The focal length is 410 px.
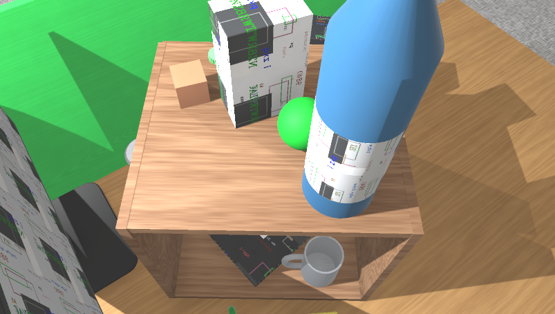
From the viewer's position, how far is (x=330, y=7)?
4.473 ft

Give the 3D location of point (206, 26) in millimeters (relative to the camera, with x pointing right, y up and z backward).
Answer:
(-191, 349, -1103)

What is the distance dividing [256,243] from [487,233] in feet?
1.507

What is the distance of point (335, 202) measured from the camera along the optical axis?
0.451 m

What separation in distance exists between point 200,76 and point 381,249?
14.00 inches

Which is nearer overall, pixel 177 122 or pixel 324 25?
pixel 177 122

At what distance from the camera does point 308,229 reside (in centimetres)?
47.3

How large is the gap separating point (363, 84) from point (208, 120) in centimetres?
30.0

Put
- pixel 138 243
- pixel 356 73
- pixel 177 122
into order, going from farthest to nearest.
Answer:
pixel 177 122
pixel 138 243
pixel 356 73

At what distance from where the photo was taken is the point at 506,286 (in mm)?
762

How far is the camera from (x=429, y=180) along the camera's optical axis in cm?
88.1

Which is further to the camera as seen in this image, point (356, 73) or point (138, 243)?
point (138, 243)

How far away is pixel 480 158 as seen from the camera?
0.915 m

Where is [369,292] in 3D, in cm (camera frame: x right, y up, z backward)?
(15.4, -22.8, -69.2)

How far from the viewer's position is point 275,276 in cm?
74.7

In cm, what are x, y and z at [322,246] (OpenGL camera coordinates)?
(8.1, -16.2, -74.3)

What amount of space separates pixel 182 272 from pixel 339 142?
498mm

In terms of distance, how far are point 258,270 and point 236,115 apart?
33.7cm

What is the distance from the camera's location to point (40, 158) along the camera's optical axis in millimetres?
1087

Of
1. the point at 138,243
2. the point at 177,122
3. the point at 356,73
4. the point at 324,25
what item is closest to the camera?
the point at 356,73

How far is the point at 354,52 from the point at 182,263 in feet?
1.922

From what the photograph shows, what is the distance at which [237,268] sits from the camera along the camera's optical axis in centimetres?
75.3
